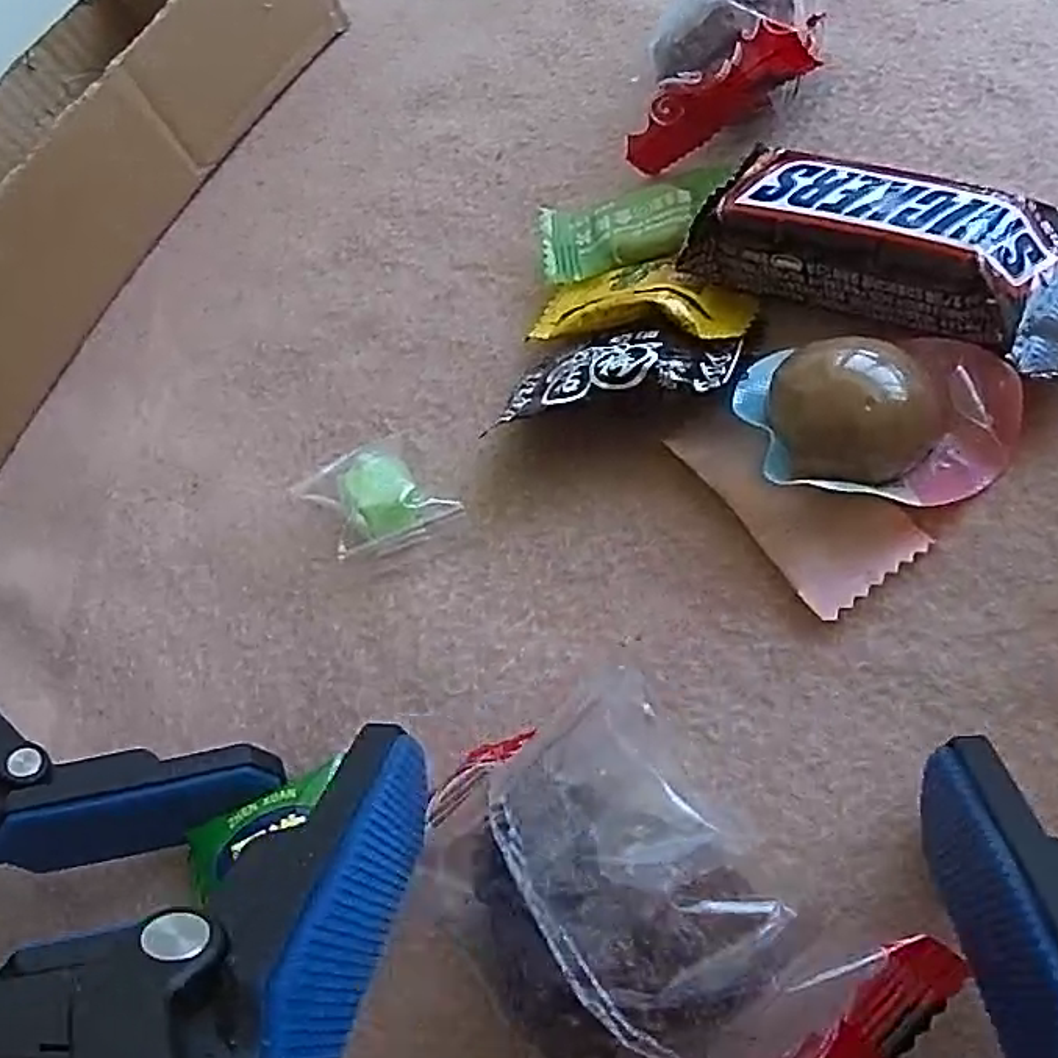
Which side of the frame should the arm head for if it wants to touch the cardboard box at (47,196): left or right? Answer: left
In an upside-down mirrored copy of this picture, flipped only top to bottom, which half holds the cardboard box at (47,196): right or left? Answer: left
